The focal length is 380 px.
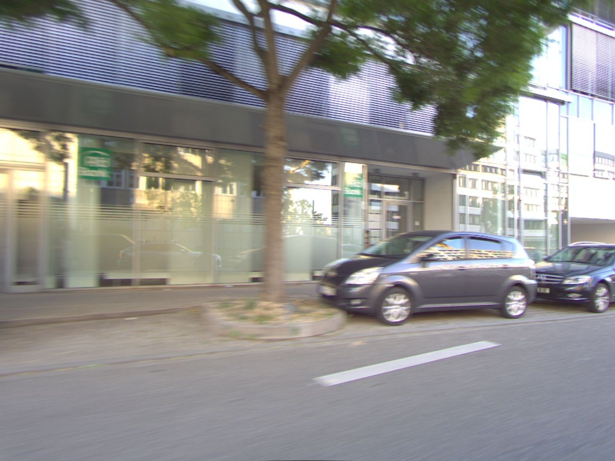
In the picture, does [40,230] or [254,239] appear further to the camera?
[254,239]

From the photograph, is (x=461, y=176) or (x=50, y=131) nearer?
(x=50, y=131)

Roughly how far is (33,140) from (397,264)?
8760mm

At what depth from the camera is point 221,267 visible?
33.0 ft

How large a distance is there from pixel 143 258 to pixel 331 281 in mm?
5053

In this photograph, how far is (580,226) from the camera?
20.8 meters

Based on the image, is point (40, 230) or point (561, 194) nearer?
point (40, 230)

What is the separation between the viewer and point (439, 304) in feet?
21.6

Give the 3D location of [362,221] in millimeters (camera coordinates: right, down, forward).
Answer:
(1680, -250, 11538)

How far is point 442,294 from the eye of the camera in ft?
21.6

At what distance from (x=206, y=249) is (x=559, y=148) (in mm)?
14355

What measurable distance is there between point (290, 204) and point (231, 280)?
8.68 ft

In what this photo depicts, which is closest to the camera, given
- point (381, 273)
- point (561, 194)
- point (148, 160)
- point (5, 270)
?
point (381, 273)

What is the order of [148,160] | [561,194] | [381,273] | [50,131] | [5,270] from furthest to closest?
[561,194], [148,160], [50,131], [5,270], [381,273]

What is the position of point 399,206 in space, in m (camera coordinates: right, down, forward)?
(3.81, -0.96, 15.59)

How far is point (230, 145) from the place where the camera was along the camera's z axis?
32.6 ft

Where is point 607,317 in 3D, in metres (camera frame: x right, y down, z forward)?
(5.89, 1.64, 7.41)

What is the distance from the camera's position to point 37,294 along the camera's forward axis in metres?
8.00

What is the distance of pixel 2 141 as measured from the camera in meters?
8.38

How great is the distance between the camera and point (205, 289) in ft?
30.1

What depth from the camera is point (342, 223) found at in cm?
1173

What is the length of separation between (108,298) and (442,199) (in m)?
10.8

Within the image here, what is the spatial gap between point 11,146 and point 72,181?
2056 millimetres
